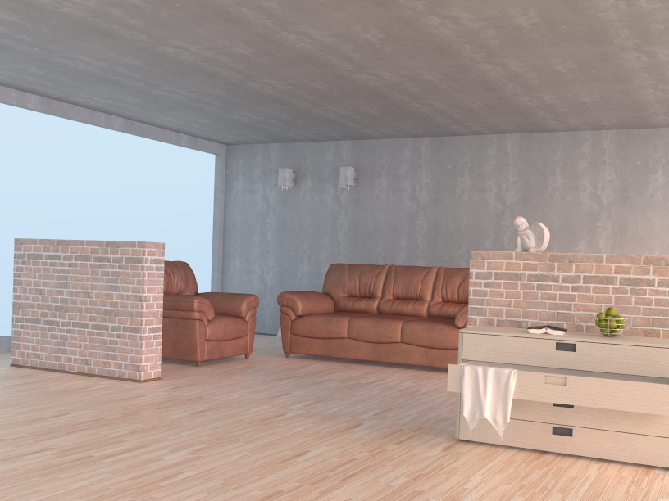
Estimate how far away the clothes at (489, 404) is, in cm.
366.4
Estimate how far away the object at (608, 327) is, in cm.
385.0
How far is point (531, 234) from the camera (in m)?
4.282
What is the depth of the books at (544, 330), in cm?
392.5
